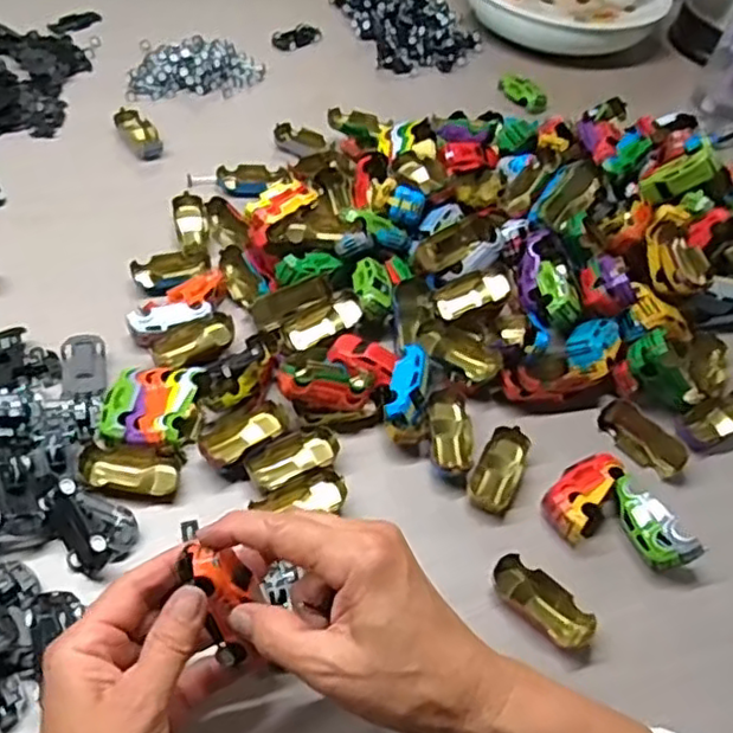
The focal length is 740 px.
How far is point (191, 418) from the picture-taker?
51.3 cm

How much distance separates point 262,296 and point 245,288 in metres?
0.04

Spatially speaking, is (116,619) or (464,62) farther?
(464,62)

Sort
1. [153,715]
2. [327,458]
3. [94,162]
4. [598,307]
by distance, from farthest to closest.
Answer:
[94,162], [598,307], [327,458], [153,715]

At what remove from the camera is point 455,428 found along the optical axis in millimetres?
535

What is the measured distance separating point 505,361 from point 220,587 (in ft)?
0.98

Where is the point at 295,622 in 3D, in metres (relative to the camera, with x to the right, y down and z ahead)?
(-0.032, 0.114, 0.323)

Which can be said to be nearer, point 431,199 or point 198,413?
point 198,413

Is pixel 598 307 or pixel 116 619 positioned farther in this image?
pixel 598 307

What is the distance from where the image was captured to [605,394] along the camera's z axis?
580 mm

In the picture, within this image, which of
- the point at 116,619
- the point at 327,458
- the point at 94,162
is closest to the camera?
the point at 116,619

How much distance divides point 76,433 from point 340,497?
0.18 m

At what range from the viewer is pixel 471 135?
71.5cm

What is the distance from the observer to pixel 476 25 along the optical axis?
0.96 meters

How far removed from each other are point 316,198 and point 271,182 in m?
0.05

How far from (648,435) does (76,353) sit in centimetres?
41.9

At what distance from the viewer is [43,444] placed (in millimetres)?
462

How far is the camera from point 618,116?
30.78 inches

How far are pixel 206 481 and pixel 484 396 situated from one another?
220mm

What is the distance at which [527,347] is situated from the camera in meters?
0.56

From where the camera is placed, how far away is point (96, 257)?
610 mm

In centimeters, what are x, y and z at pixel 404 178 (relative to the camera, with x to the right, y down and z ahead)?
(3.2, -16.4, 66.0)

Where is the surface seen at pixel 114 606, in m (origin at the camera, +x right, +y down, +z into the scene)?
(-0.118, 0.113, 0.333)
